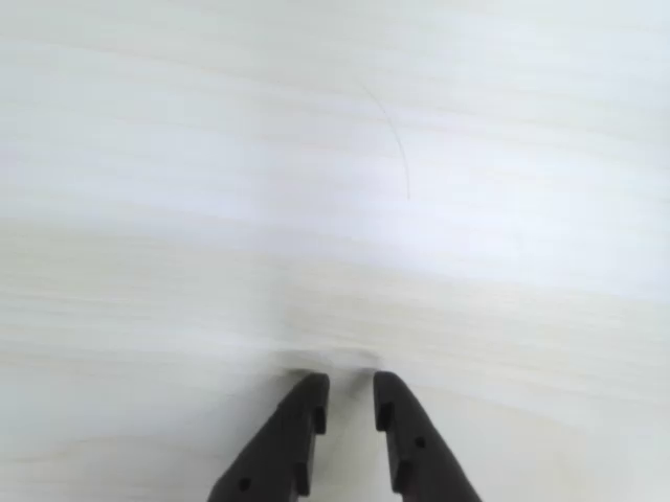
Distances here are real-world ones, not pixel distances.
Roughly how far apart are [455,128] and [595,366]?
0.10m

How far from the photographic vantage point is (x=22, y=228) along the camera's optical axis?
4.86 inches

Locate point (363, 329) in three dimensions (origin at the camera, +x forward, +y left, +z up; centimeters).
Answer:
(12.9, -2.1, -2.0)

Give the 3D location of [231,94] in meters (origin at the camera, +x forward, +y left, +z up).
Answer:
(0.123, 0.025, 0.061)

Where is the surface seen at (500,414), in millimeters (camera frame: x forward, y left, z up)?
(130, -70, -50)

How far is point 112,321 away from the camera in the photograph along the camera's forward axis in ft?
0.41

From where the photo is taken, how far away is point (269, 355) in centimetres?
12.7

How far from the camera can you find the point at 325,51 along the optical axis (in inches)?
4.81

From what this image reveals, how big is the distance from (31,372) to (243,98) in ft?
0.39

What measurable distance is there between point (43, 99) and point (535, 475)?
21.8 centimetres

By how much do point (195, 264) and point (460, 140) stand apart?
0.328 feet

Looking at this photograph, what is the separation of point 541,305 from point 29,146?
18.5 cm

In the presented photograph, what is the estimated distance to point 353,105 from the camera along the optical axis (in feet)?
0.40

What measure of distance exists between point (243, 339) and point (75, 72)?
0.353 feet

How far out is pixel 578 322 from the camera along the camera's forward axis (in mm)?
127

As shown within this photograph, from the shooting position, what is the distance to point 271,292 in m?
0.13

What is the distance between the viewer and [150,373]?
124mm

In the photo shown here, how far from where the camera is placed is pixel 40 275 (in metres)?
0.12
